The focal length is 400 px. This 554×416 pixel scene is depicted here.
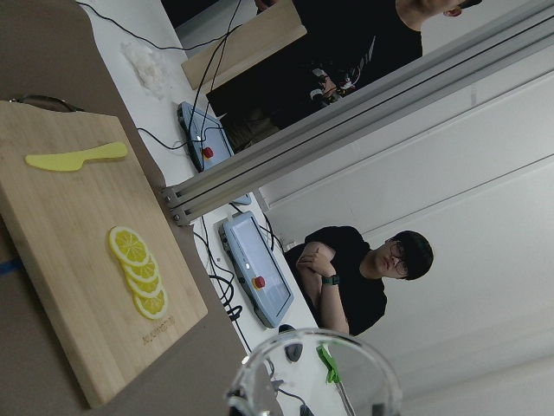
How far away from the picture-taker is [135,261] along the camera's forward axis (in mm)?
488

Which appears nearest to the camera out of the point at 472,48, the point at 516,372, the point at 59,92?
the point at 472,48

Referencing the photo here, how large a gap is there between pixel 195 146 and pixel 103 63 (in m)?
0.387

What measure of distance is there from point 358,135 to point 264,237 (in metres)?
0.677

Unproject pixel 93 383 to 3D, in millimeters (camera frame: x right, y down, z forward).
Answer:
(-177, 169, 382)

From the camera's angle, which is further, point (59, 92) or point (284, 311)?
point (284, 311)

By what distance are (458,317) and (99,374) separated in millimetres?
2504

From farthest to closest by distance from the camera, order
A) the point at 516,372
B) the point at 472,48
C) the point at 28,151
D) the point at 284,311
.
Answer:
the point at 516,372, the point at 284,311, the point at 472,48, the point at 28,151

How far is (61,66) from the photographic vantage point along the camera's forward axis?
0.565 metres

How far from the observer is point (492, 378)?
2149 mm

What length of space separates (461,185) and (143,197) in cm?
216.5

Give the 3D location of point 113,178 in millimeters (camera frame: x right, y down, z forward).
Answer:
(-220, -38, 536)

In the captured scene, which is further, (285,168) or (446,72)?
(285,168)

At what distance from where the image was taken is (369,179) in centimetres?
245.3

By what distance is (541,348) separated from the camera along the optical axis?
2110 millimetres

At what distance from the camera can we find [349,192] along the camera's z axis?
2.496 metres

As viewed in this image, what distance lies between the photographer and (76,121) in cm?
51.6

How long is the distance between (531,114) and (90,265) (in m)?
2.437

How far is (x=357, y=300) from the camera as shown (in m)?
1.643

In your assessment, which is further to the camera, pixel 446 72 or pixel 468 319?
pixel 468 319

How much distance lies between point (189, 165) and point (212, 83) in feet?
1.278

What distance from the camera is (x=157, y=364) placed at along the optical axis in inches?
19.22

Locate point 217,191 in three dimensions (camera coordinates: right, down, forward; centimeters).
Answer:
(-9.3, -2.3, 62.0)
